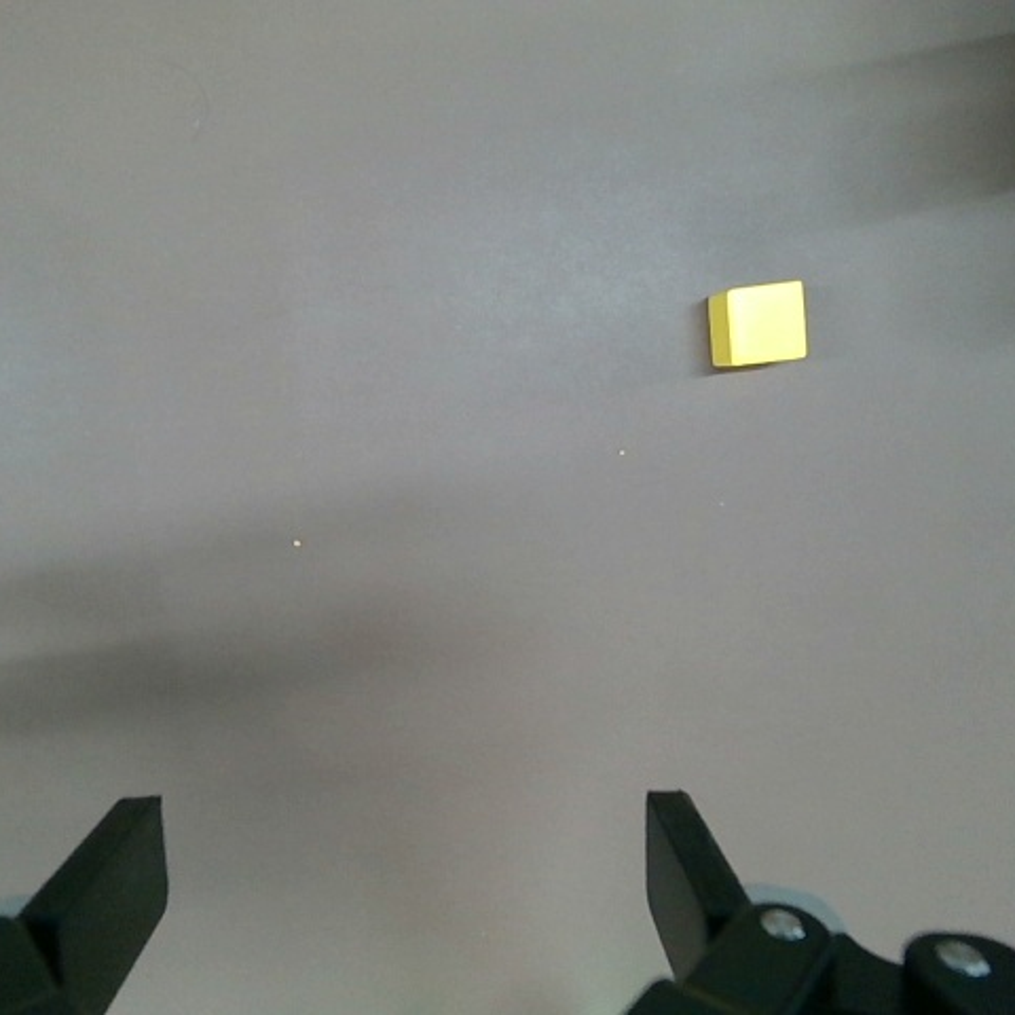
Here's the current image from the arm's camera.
Width-wise, the yellow block comes in at 6 cm.
The distance between the lens and the yellow block is 53 cm.
